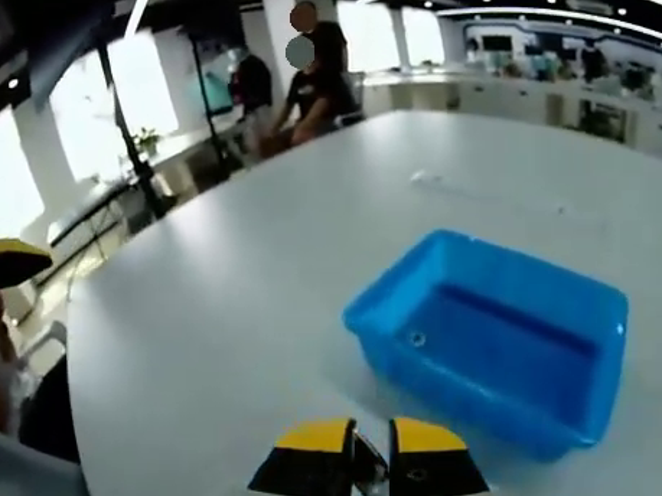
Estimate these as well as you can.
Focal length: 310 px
Compute the depth of the container near (489, 339) in camera coordinates.
A: 10.3 cm
B: 20.5 cm
B

Give the 3D distance separating the container near (489, 339) and the spot at (160, 489).
A: 28.6 cm
B: 7.1 cm
C: 14.2 cm
D: 3.5 cm
A

Which sits closer to the camera, the spot at (388, 325) or the spot at (303, 103), in this frame?
A: the spot at (303, 103)
B: the spot at (388, 325)
B

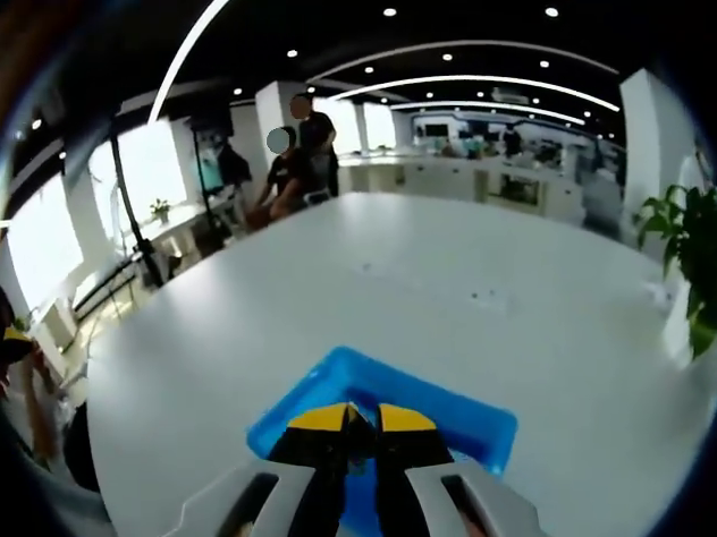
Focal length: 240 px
Compute the depth of the blue container near (472, 427) in camera coordinates.
A: 14.5 cm
B: 7.0 cm
A

Give the 3D distance separating the blue container near (472, 427) and the spot at (286, 352).
A: 44.3 cm
B: 87.2 cm
C: 22.5 cm
C

Which sits closer to the camera, the spot at (362, 189) or the spot at (327, 366), in this frame?
A: the spot at (362, 189)
B: the spot at (327, 366)
B

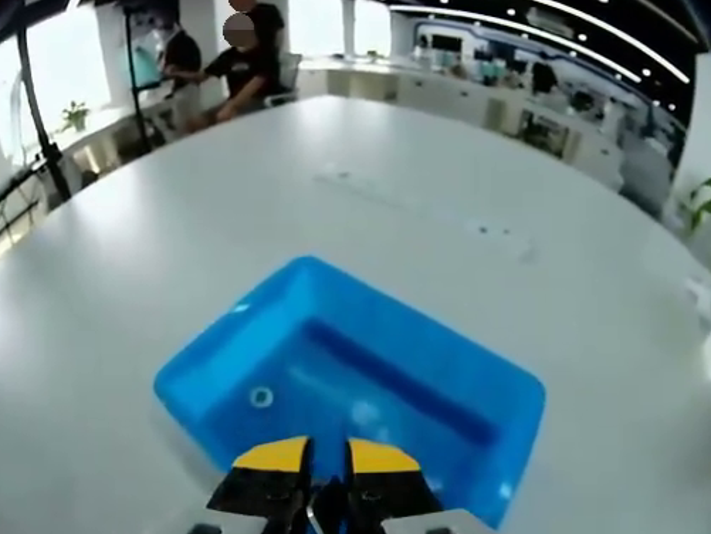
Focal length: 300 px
Compute the depth of the container near (510, 418) in camera coordinates.
A: 20.0 cm
B: 13.9 cm
B

Give the 3D distance separating the tweezers near (325, 517) and the spot at (277, 260).
A: 43.1 cm
B: 22.6 cm
C: 11.9 cm
B

Which sits closer to the camera, the tweezers near (325, 517) or the spot at (432, 379), in this frame?
A: the tweezers near (325, 517)
B: the spot at (432, 379)
A

